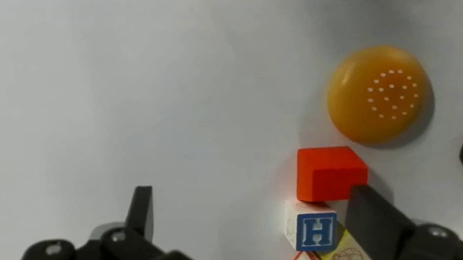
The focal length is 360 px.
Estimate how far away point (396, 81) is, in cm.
24.7
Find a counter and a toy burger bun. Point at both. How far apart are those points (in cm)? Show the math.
Counter: pixel (12, 97), depth ≈ 26.6 cm
Toy burger bun: pixel (379, 94), depth ≈ 24.9 cm
Offset in the image plane ≈ 25.8 cm
Depth offset = 26.6 − 24.9 = 1.7 cm
Total distance = √(offset in the image plane² + depth offset²) = √(25.8² + 1.7²) = 25.9 cm
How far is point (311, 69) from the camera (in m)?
0.262
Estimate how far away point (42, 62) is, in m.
0.261
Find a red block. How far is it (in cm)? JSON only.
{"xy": [330, 174], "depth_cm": 24.6}
